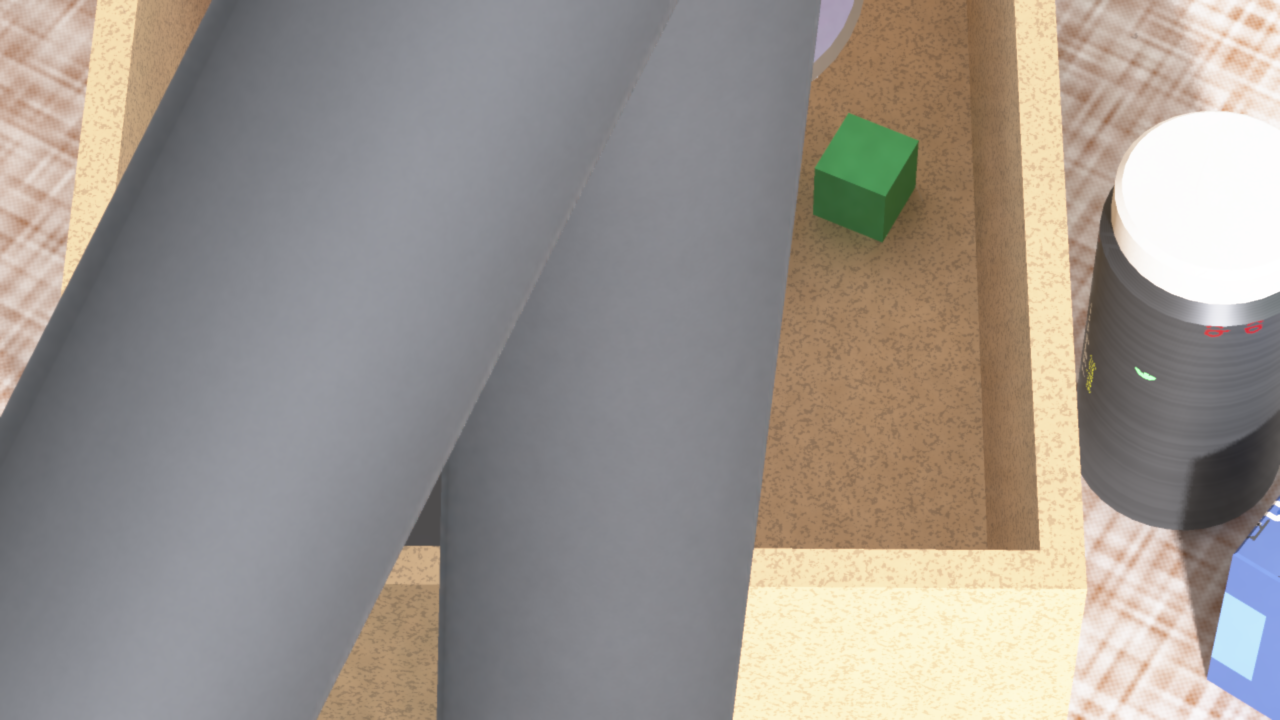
From the lens, the cube seen at (x=865, y=177) is about 47.1 inches away.
The depth at the spot at pixel (x=1245, y=558) is 42.0 inches.
distance from the cube seen at (x=865, y=177) to the jar seen at (x=1186, y=326) is roughly 6.4 inches
